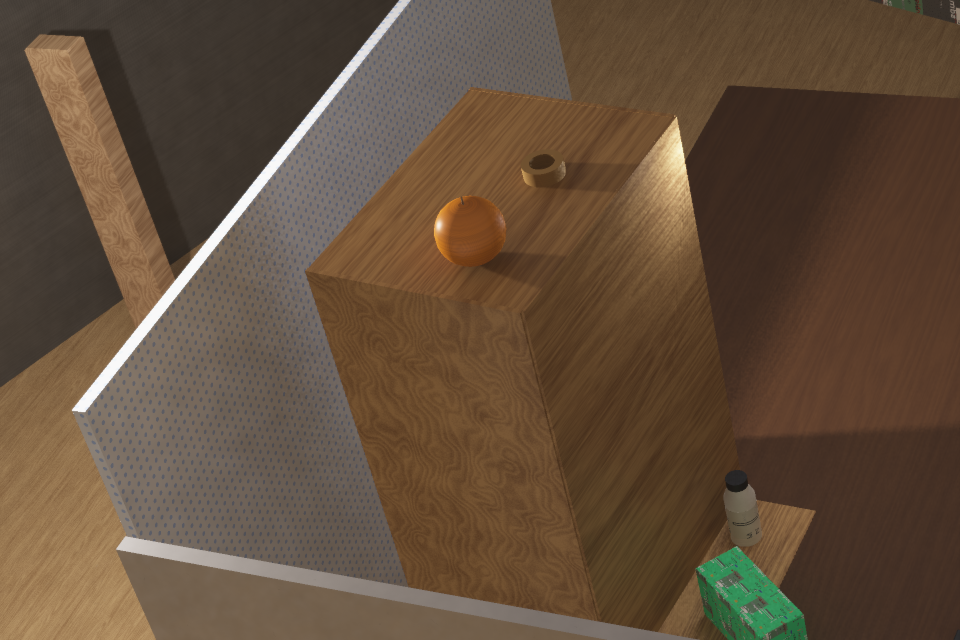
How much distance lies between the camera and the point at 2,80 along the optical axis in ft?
15.468

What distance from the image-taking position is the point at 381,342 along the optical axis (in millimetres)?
2477

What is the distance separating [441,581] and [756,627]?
1.375ft

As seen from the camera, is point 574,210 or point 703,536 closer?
point 574,210

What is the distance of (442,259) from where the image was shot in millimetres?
2425

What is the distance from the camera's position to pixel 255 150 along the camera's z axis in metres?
5.322

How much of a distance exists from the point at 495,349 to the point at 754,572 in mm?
552

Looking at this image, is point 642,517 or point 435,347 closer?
point 435,347

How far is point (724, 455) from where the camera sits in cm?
286.2

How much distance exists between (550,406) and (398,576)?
1.180m

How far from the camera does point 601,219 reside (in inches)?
95.80

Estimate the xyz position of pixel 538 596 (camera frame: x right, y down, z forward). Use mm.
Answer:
(75, 352, 2650)

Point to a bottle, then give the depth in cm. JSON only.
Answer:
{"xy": [741, 510], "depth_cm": 281.9}

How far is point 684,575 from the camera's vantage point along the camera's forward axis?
281.6 centimetres

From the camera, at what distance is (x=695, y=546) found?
2830 mm

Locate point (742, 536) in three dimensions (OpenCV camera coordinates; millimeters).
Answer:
(360, 297, 2850)

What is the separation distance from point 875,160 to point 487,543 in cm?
121.8

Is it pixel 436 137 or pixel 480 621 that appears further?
pixel 436 137
